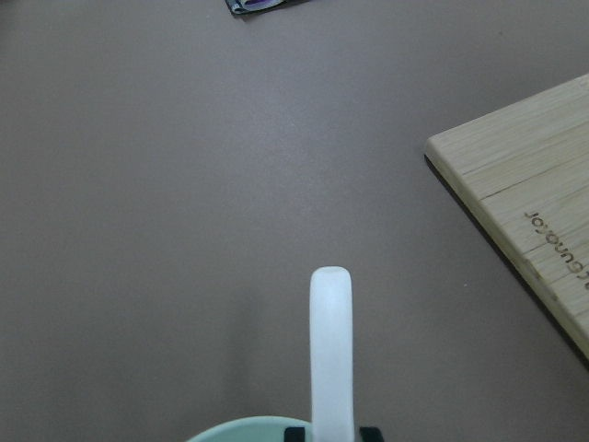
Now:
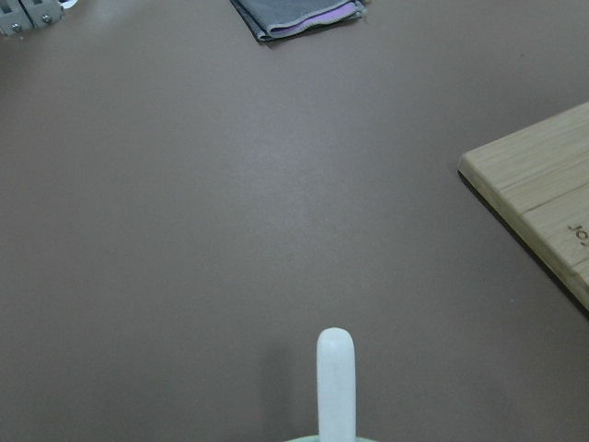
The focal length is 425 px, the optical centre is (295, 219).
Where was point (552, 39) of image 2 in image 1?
[533, 17]
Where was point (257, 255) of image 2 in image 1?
[219, 236]
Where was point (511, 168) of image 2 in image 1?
[474, 152]
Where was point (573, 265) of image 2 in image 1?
[526, 252]
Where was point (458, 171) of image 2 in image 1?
[424, 155]
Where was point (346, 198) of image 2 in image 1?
[311, 180]
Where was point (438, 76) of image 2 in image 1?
[413, 55]
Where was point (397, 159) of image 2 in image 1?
[364, 141]
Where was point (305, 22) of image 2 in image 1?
out of view
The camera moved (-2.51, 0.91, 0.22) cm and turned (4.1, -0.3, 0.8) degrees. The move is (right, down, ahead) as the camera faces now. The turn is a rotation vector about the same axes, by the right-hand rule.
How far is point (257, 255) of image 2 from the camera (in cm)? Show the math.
Same point in image 1: (219, 236)
Lens distortion: small
Without the rotation = (219, 236) rotated by (-4.1, 0.3, -0.8) degrees = (221, 268)
Parallax in x = 221 − 257 = -36 px
Pixels from centre = 221 − 295 = -74 px
Depth = (focal length × move right − pixels from centre × move ahead) / parallax = (425 × (-2.51) − (-74) × 0.22) / (-36) = (-1066.75 − (-16.28)) / (-36) = -1050.47 / (-36) = 29.2 cm
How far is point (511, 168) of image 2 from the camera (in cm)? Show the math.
Same point in image 1: (474, 152)
Lens distortion: small
Without the rotation = (474, 152) rotated by (-4.1, 0.3, -0.8) degrees = (474, 180)
Parallax in x = 474 − 511 = -37 px
Pixels from centre = 474 − 295 = 179 px
Depth = (focal length × move right − pixels from centre × move ahead) / parallax = (425 × (-2.51) − 179 × 0.22) / (-37) = (-1066.75 − 39.38) / (-37) = -1106.13 / (-37) = 29.9 cm
